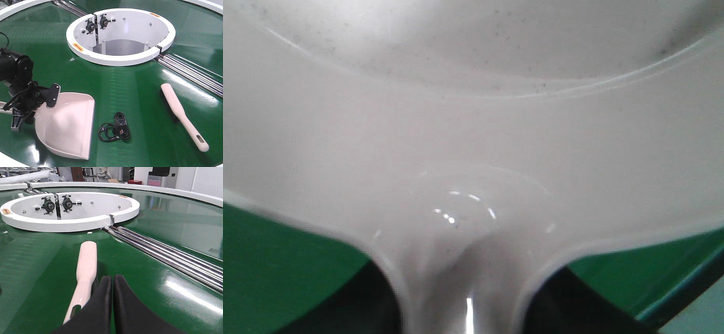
Is the broom at column 87, row 261 less than 500 mm from the gripper's fingertips?
(A) No (B) Yes
(B)
